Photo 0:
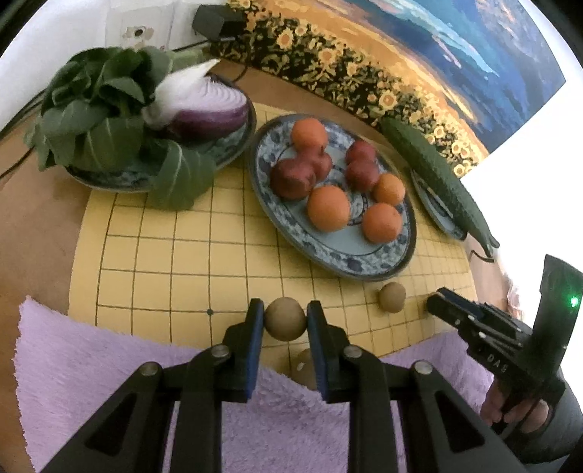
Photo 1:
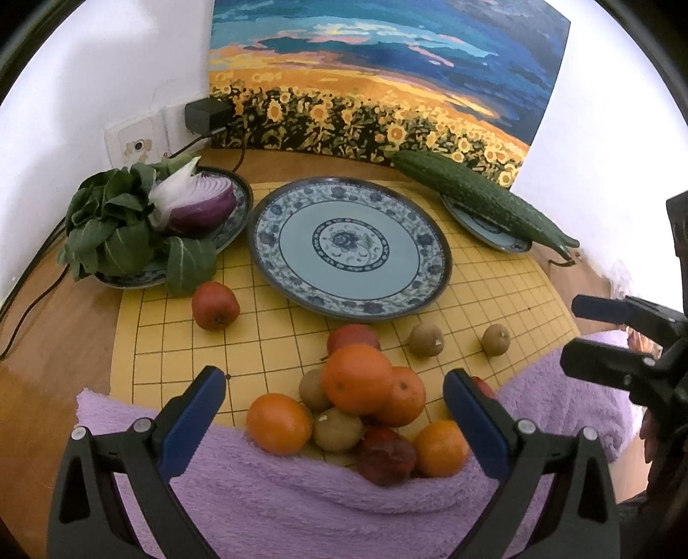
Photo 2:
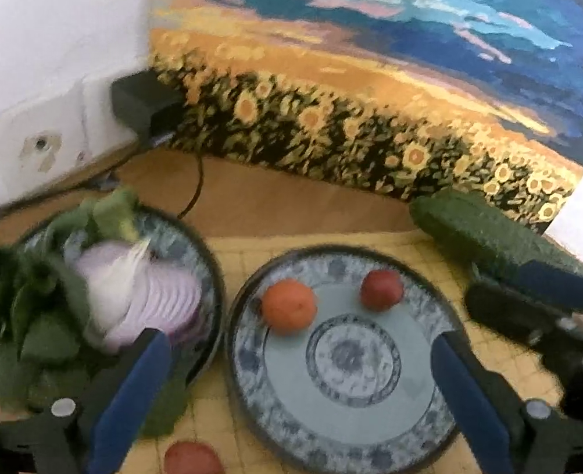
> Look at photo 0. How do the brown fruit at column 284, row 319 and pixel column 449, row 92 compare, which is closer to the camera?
That's the brown fruit at column 284, row 319.
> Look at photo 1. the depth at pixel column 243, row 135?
Looks like 0.324 m.
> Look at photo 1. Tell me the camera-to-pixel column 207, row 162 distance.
The camera is 0.307 m from pixel column 207, row 162.
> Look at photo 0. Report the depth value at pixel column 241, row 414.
0.094 m or so.
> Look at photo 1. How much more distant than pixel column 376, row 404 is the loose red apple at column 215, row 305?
That's about 0.036 m.
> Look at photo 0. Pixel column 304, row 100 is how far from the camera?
That's 0.285 m.
